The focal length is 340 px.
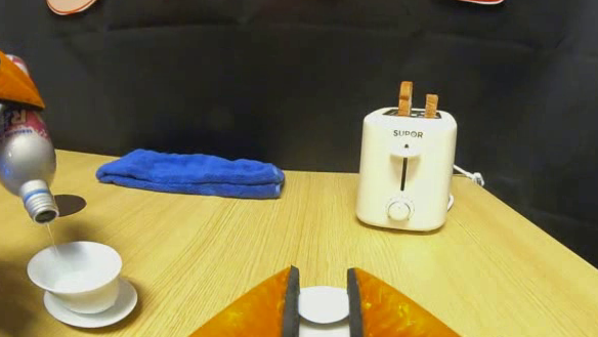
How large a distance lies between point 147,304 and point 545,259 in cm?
43.2

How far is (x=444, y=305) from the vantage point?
10.28 inches

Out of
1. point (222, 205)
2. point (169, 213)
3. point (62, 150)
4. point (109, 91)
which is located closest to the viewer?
point (169, 213)

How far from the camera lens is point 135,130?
2.349 ft

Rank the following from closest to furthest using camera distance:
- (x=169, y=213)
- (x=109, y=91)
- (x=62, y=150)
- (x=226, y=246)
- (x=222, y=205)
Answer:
(x=226, y=246), (x=169, y=213), (x=222, y=205), (x=109, y=91), (x=62, y=150)

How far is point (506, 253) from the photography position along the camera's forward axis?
1.084ft

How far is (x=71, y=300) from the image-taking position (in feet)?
0.61

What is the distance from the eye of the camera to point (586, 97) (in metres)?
0.46

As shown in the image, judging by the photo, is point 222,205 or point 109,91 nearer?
point 222,205

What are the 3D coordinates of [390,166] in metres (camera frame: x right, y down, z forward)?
(0.113, -0.001, 0.396)

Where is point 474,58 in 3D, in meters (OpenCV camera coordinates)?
(0.322, -0.221, 0.509)

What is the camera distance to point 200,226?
1.474 ft

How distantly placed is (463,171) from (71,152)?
1001 millimetres

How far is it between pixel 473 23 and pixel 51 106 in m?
1.07

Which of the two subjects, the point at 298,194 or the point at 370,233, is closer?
the point at 370,233

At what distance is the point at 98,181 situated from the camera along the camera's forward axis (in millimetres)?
591

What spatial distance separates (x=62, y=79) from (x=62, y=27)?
0.16 metres

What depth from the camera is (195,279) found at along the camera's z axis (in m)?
0.32

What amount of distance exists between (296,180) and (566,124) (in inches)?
22.85

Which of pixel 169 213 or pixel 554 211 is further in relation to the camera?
pixel 554 211

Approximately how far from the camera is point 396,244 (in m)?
0.39

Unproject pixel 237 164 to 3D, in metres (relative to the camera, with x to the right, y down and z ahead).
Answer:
(-0.124, -0.008, 0.651)

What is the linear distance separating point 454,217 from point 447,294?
0.657 feet
